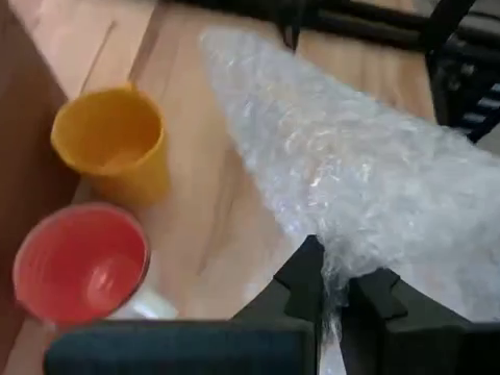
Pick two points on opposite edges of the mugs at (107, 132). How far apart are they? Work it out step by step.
True size ≈ 11.3 cm
Edges: (98, 90), (123, 204)
Apparent size = √((123 - 98)² + (204 - 90)²) = 117 px
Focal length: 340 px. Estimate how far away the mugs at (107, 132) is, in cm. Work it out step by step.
Distance from the camera = focal length × true size / apparent size = 340 × 11.3 / 117 = 32.8 cm
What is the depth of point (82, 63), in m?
0.42
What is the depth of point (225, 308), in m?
0.33
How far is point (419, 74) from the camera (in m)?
0.54
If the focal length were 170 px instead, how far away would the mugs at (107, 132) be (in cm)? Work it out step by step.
Distance from the camera = focal length × true size / apparent size = 170 × 11.3 / 117 = 16.4 cm
